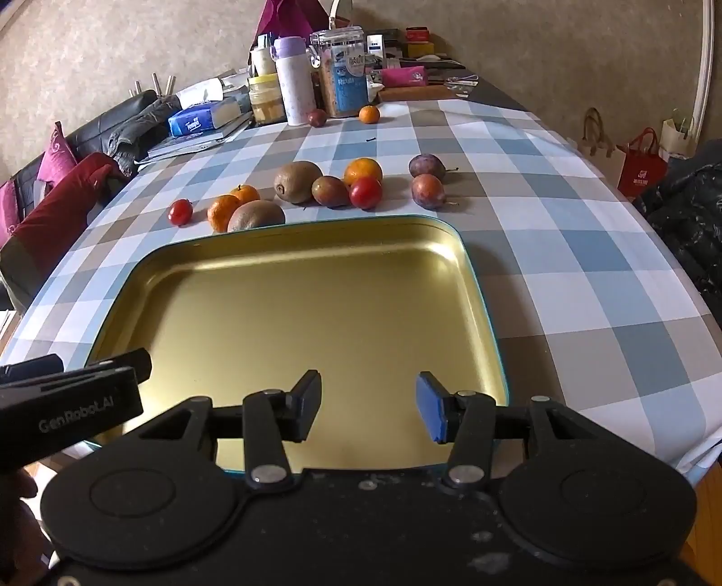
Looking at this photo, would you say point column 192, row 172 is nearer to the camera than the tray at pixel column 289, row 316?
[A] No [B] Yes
A

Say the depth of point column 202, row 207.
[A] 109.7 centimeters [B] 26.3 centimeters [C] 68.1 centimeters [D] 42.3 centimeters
D

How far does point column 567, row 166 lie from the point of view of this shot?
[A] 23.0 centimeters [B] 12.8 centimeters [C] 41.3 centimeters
C

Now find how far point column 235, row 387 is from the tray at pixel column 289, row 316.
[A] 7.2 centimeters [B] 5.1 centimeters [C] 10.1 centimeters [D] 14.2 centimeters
A

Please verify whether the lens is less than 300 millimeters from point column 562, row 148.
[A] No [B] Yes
A

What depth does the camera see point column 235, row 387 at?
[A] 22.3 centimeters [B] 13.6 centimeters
A

